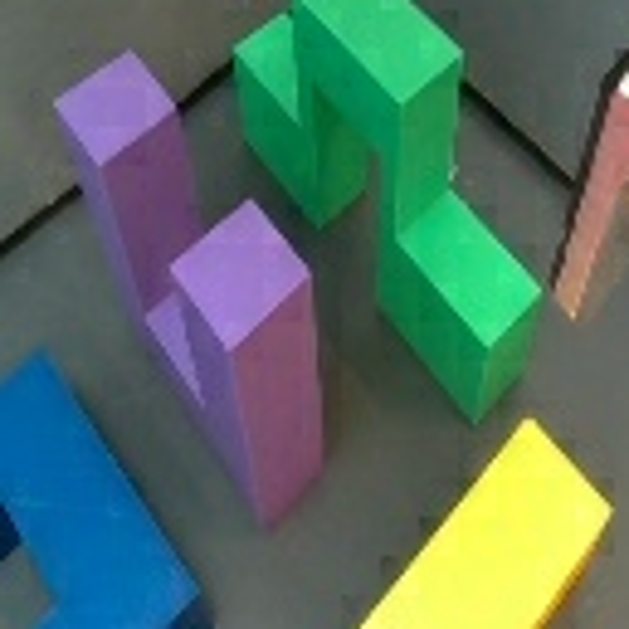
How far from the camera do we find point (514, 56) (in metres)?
0.373

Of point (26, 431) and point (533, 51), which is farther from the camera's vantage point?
point (533, 51)

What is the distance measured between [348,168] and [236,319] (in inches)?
5.58

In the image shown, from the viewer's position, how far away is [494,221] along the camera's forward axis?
0.353 m

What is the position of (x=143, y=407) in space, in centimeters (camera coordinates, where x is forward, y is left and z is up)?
(32.2, 7.0, -2.8)

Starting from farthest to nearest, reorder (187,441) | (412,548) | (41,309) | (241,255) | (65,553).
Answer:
1. (41,309)
2. (187,441)
3. (412,548)
4. (65,553)
5. (241,255)

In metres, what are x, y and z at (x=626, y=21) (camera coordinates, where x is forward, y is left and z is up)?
(0.333, -0.142, 0.100)

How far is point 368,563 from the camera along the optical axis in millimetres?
289

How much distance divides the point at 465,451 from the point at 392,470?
3.0 cm

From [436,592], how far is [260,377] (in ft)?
0.252

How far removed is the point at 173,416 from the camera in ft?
1.049

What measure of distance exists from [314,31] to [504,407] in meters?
0.137

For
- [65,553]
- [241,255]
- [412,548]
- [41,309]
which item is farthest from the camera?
[41,309]

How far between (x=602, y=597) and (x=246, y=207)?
0.169 meters

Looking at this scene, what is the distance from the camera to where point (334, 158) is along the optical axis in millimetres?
334

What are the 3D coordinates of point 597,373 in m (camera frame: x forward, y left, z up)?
(0.317, -0.120, -0.019)

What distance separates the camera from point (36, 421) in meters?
0.287

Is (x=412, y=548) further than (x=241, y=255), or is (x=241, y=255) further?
(x=412, y=548)

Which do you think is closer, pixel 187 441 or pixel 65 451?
pixel 65 451

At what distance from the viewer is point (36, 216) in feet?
1.203

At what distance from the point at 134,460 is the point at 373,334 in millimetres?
105

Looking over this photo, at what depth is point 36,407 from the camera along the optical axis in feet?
0.952

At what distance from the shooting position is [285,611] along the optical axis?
0.284m
